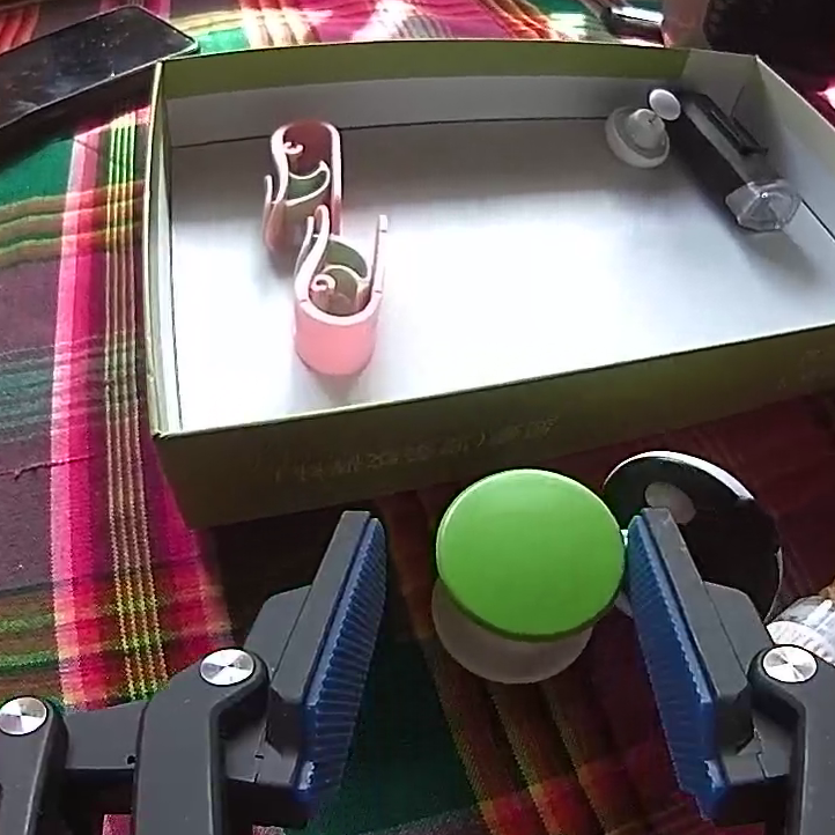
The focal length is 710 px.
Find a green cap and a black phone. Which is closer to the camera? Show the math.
Green cap: at (532, 551), depth ≈ 11.0 cm
Black phone: at (88, 71), depth ≈ 23.3 cm
Depths: 11.0 < 23.3
Closer: green cap
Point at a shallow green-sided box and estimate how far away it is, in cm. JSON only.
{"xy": [570, 300], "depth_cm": 20.7}
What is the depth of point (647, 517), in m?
0.114
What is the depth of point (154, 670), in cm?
12.0
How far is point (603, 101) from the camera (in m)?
0.270
